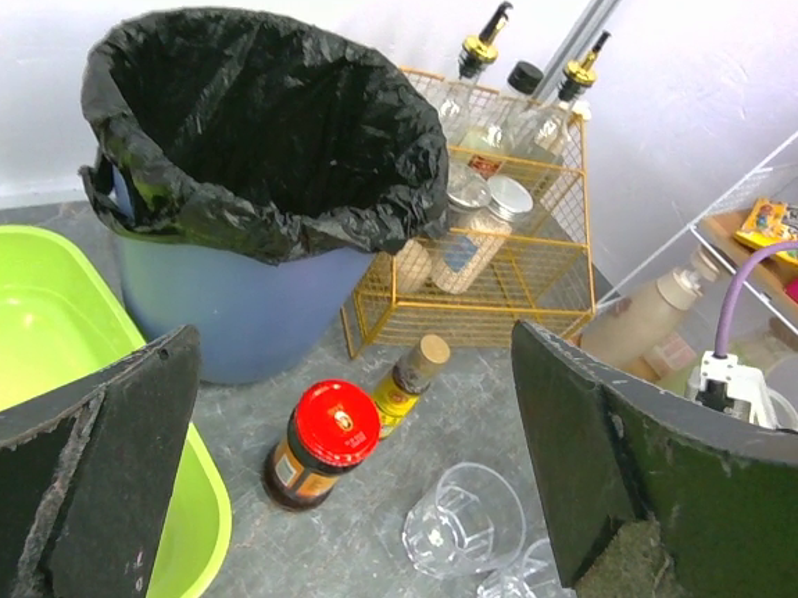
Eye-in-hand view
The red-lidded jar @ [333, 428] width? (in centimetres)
5.6 centimetres
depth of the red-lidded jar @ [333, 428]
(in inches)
15.7 inches
